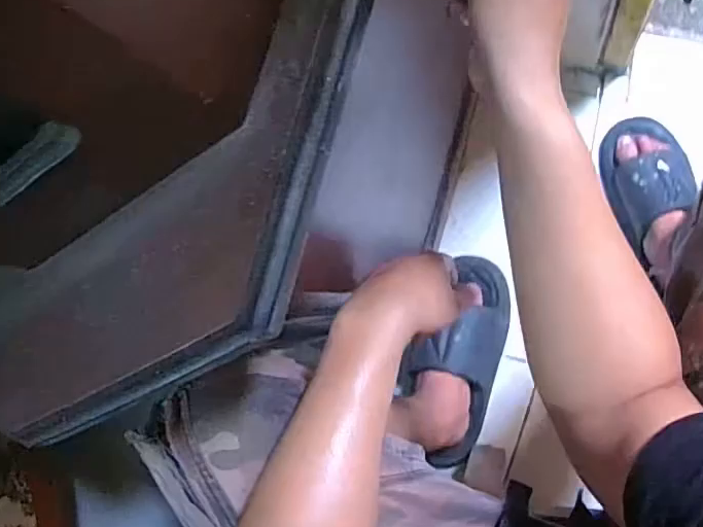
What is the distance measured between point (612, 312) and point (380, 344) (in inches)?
5.99

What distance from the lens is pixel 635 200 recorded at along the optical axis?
0.789 m

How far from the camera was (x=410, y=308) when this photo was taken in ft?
1.453

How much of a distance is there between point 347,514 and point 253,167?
0.804ft

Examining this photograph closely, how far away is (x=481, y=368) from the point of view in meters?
0.853

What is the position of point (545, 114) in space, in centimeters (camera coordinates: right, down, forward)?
(10.9, -8.0, 33.5)

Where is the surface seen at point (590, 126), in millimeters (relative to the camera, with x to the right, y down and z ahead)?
(358, -193, 882)

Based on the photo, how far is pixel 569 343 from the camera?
0.381m

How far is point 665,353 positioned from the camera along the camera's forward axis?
373 millimetres

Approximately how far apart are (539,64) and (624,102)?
24.63 inches

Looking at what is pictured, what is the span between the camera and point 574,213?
0.351 metres

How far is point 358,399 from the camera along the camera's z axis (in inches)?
16.30

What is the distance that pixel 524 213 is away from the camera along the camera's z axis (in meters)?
0.366

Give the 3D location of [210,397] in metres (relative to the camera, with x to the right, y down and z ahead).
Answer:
(-0.102, 0.101, 0.454)

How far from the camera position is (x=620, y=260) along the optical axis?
35.7cm
